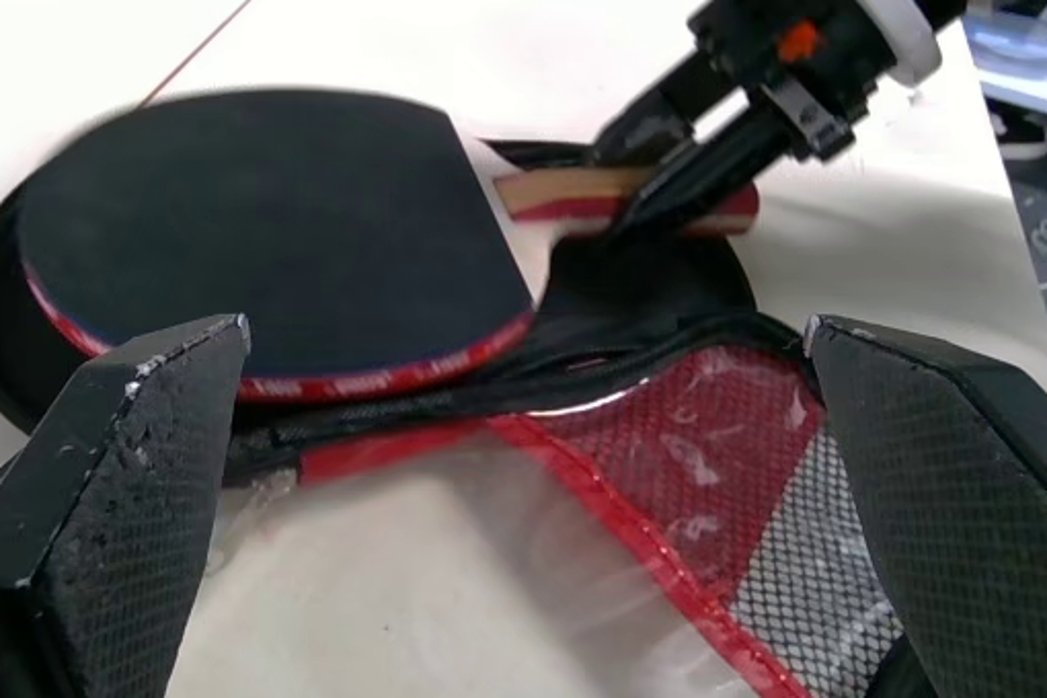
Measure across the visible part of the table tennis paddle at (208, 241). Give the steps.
True span ≈ 16.5 cm
Edges: (17, 234), (548, 256)
Span in the image = √((548 - 17)² + (256 - 234)²) = 531 px
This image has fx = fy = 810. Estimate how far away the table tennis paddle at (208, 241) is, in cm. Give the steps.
Distance = focal length · true span / span in the image = 810 · 16.5 / 531 = 25.2 cm
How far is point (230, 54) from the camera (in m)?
0.38
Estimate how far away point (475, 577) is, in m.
0.22
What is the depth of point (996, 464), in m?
0.07
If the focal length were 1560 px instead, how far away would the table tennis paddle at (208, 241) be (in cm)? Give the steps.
Distance = focal length · true span / span in the image = 1560 · 16.5 / 531 = 48.5 cm
